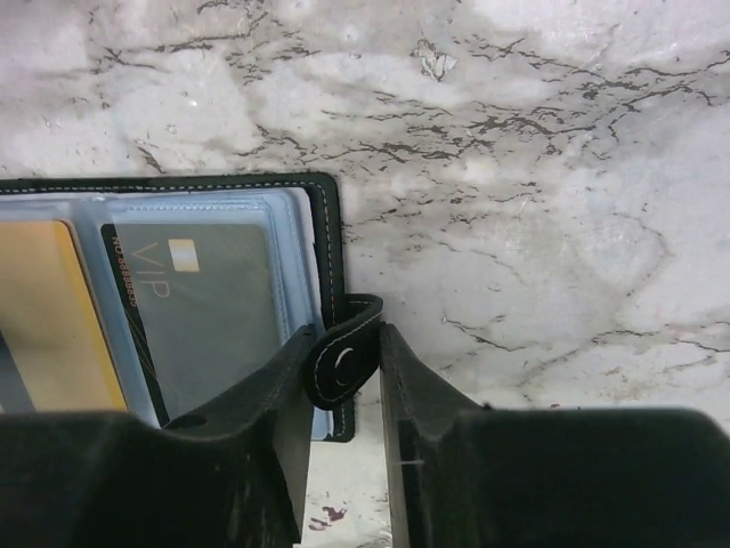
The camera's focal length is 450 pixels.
Prompt: Estimate how far from the lens the point at column 96, row 336 is. Tell me briefly.
Response: The range from the camera to the point at column 96, row 336 is 0.153 m.

Prompt: Estimate how far from the lens the point at column 96, row 47 is. Tell me briefly.
Response: The range from the camera to the point at column 96, row 47 is 0.128 m.

Prompt: Estimate how far from the lens the point at column 423, row 204 is. Tell me briefly.
Response: The range from the camera to the point at column 423, row 204 is 0.136 m.

Prompt: Estimate how far from the lens the point at column 444, row 300 is. Tell me briefly.
Response: The range from the camera to the point at column 444, row 300 is 0.148 m.

